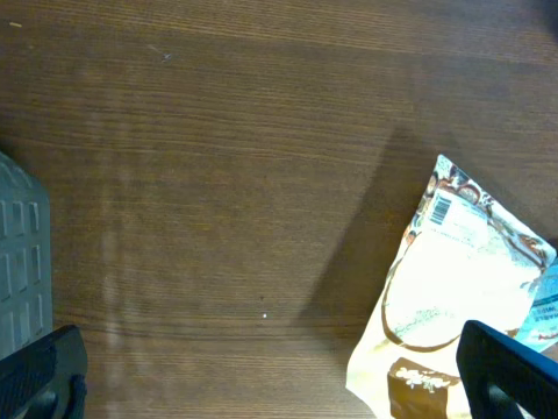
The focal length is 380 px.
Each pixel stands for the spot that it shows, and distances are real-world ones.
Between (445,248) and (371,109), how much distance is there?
138 mm

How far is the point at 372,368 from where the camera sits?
0.306 m

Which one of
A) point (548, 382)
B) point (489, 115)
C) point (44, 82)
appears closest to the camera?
point (548, 382)

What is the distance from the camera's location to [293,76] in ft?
1.101

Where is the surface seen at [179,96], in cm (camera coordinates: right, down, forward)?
(-8.6, -9.8, 32.7)

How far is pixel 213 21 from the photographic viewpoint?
32.9 cm

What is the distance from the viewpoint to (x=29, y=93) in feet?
1.035

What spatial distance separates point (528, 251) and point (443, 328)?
99 mm

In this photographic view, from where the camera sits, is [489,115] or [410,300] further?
[489,115]

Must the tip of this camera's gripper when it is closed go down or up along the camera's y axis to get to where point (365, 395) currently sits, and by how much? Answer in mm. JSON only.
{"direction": "down", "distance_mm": 113}

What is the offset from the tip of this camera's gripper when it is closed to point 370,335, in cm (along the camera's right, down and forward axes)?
(7.6, 6.9, 21.3)

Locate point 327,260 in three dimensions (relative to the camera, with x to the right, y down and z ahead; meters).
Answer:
(0.043, 0.046, 0.340)

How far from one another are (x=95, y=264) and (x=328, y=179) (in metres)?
0.216

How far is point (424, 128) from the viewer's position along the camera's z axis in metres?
0.347

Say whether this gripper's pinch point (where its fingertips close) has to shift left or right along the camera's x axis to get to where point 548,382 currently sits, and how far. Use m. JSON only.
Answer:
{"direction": "right", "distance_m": 0.050}

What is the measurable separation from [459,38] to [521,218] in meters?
0.177

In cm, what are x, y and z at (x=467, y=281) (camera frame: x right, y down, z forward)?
(15.9, 6.0, 31.8)

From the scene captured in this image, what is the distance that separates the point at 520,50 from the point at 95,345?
1.541 ft

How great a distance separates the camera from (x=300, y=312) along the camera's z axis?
1.112 feet

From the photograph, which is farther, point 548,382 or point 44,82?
point 44,82

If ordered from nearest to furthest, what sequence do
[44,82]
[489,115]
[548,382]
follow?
[548,382] < [44,82] < [489,115]

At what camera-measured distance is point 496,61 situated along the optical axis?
35.2 centimetres

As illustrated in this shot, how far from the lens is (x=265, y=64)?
333 mm

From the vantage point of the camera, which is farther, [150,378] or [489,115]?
[489,115]

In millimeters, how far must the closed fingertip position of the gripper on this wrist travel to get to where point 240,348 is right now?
258

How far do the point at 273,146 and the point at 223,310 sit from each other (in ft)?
0.497

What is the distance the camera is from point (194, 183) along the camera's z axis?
1.079 ft
